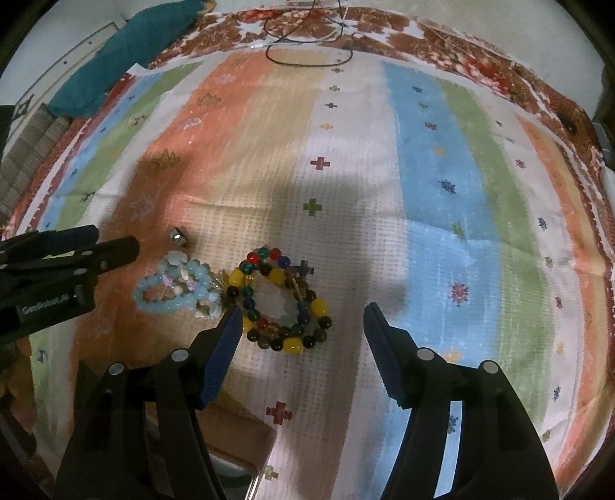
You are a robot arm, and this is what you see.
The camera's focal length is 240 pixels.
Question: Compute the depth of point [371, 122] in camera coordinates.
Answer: Looks like 10.1 inches.

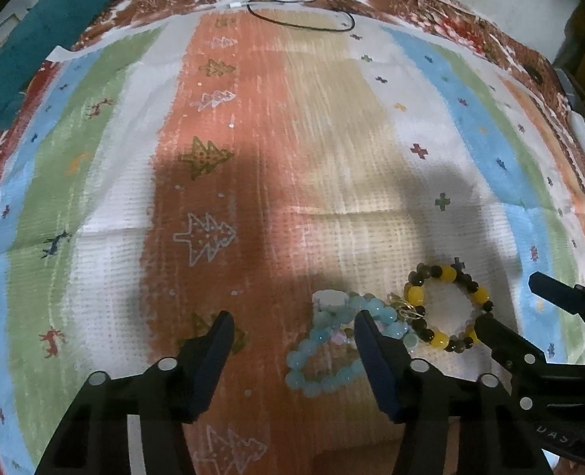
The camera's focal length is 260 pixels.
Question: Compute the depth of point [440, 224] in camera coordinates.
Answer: Looks like 7.2 inches.

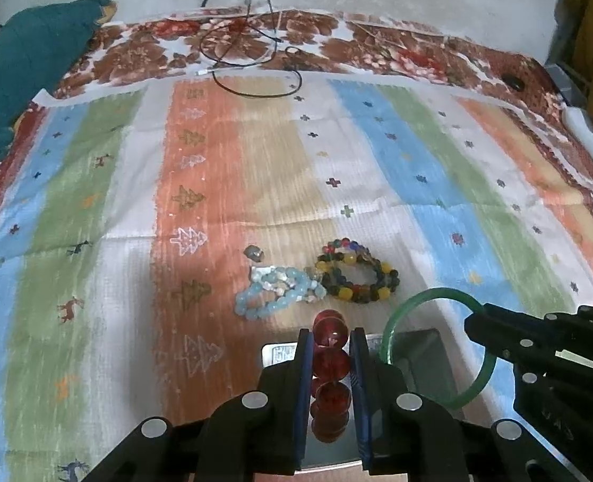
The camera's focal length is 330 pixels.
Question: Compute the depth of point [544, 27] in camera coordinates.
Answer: Looks like 32.1 inches.

